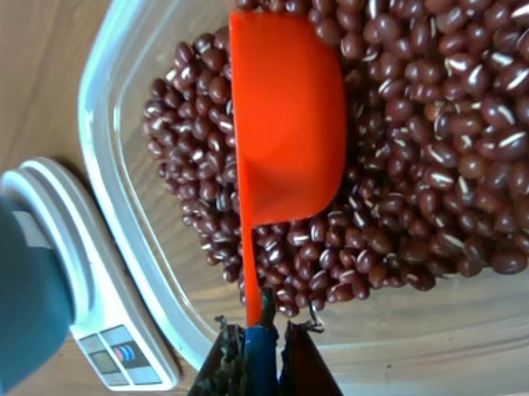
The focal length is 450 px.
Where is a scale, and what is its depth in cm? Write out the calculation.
Pixel: (114, 332)
Endpoints: (27, 161), (145, 390)
Size in the image = √((145 − 27)² + (390 − 161)²) = 258 px
True size ≈ 21.5 cm
Distance from the camera = focal length × true size / size in the image = 450 × 21.5 / 258 = 37.5 cm
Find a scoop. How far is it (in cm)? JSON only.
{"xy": [288, 88], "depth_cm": 10.7}
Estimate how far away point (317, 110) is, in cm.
10.9
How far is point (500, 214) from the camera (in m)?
0.093
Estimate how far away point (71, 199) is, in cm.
33.8
